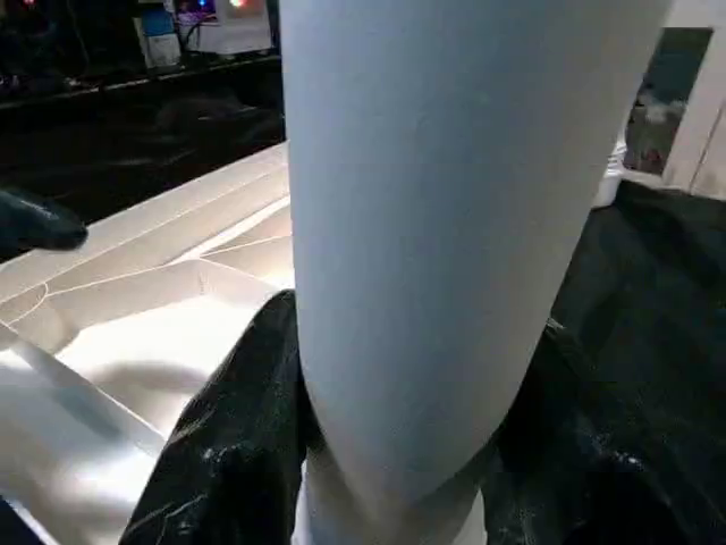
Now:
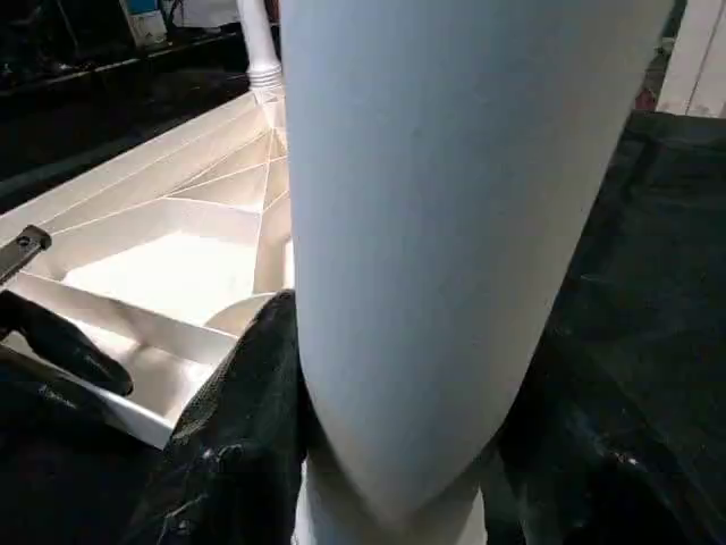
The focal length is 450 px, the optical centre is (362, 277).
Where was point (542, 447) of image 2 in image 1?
on the gripper
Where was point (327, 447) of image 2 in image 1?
on the gripper
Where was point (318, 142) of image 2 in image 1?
moved
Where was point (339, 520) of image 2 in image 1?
on the gripper
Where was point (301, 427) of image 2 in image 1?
on the gripper
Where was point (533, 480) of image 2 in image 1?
on the gripper
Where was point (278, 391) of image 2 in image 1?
on the gripper
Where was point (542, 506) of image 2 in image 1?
on the gripper
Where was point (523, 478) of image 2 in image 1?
on the gripper
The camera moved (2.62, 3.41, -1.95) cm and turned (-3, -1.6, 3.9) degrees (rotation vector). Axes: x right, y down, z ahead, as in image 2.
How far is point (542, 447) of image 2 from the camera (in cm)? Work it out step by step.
Match in image 1: it moves with the camera, so can't triangulate
Estimated depth ≈ 6.7 cm
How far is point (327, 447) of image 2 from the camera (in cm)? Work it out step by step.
Match in image 1: it moves with the camera, so can't triangulate
Estimated depth ≈ 7.6 cm
